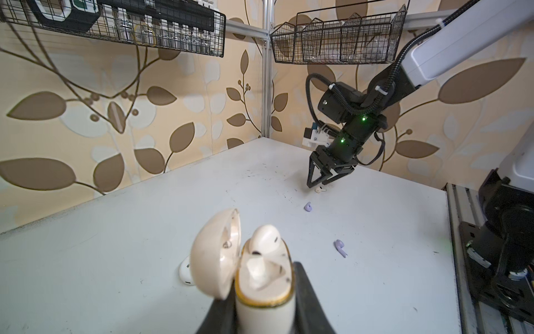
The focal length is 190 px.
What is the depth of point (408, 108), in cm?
58.9
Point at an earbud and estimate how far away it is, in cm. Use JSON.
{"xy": [266, 239], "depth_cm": 9.0}
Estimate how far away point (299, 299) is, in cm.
6.5
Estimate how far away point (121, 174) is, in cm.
53.0
